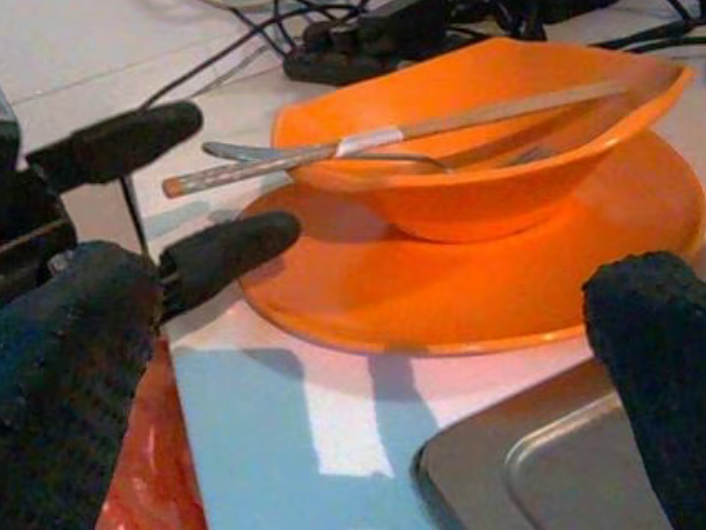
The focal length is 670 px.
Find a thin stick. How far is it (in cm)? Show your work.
Location: (360, 139)
Edges: (163, 189), (618, 83)
Span in pixels = sqrt((618 - 163)^2 + (189 - 83)^2) = 467 px
Real span ≈ 21.4 cm
Distance from the camera = focal length * real span / span in pixels = 670 * 21.4 / 467 = 30.7 cm
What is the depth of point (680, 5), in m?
0.543
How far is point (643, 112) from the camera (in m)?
0.254
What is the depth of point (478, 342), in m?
0.229
